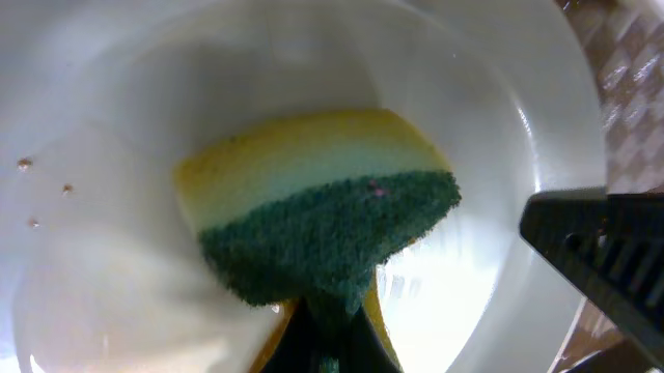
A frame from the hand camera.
### Can you estimate how wide the yellow-green scouring sponge at pixel column 323, row 223 actually is?
[1] 2.4 cm
[2] 4.6 cm
[3] 1.3 cm
[4] 8.6 cm
2

### The length of the yellow-green scouring sponge at pixel column 323, row 223 is what?
[1] 6.9 cm
[2] 15.0 cm
1

